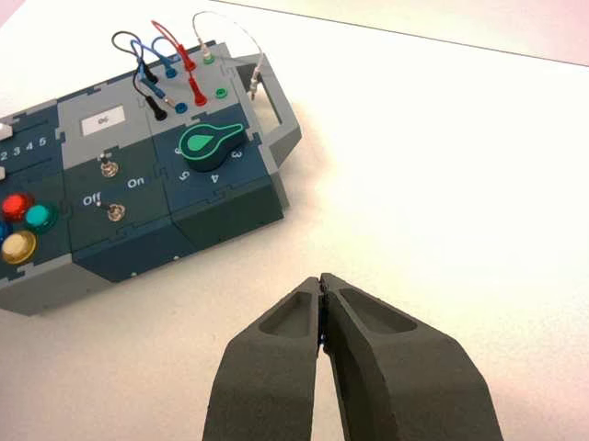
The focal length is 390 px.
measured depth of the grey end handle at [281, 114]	39.4 cm
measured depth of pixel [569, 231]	38.1 cm
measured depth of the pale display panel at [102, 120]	42.8 cm
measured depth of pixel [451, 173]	42.8 cm
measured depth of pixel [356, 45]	53.0 cm
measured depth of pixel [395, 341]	8.4 cm
